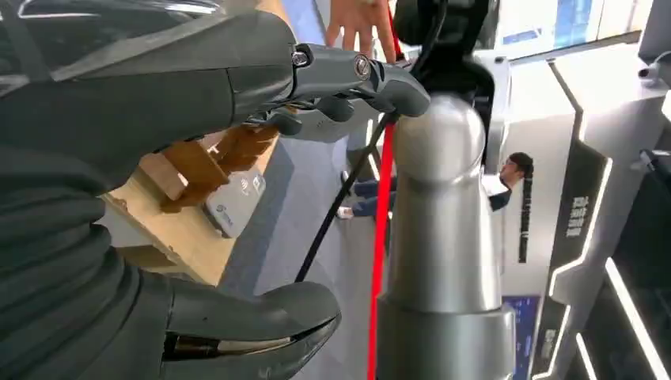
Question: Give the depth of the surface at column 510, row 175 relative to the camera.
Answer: It's roughly 2.21 m from the lens.

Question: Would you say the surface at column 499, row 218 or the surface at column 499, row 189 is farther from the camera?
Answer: The surface at column 499, row 218, I'd say.

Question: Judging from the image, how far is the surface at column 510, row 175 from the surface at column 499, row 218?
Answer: Approximately 0.83 m.

